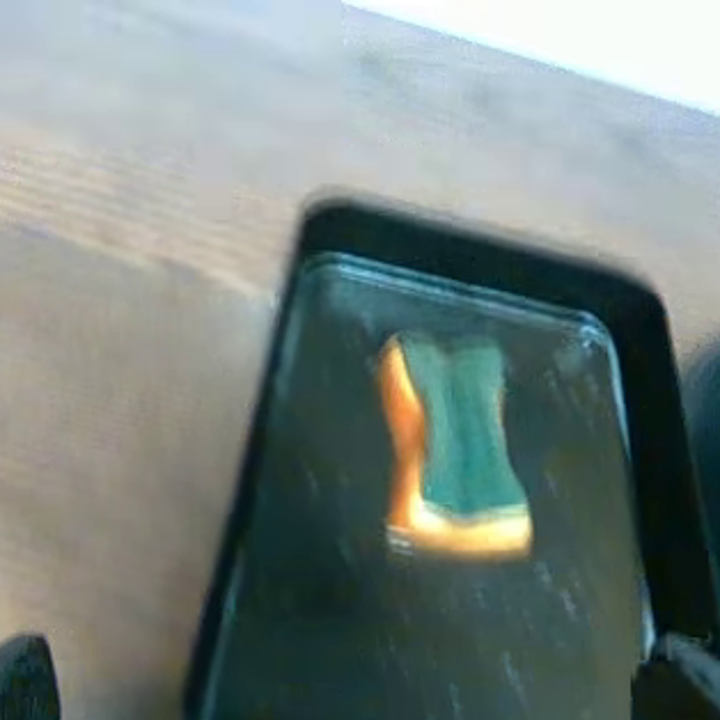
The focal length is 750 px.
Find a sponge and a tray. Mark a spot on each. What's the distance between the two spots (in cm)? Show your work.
Sponge: at (457, 448), depth ≈ 30.1 cm
Tray: at (274, 572), depth ≈ 28.7 cm
Difference in the image plane ≈ 8.6 cm
Depth difference = 30.1 - 28.7 = 1.4 cm
Distance = √(difference in the image plane² + depth difference²) = √(8.6² + 1.4²) = 8.7 cm
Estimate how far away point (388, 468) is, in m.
0.326
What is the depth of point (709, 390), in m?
0.385
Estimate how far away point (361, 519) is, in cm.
30.8
